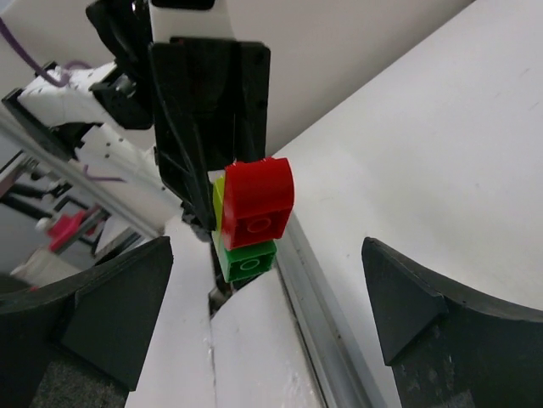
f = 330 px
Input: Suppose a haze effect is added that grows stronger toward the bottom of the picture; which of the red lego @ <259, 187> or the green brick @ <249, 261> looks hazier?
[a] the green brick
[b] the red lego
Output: a
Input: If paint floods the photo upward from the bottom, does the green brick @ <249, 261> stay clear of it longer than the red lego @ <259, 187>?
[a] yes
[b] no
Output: b
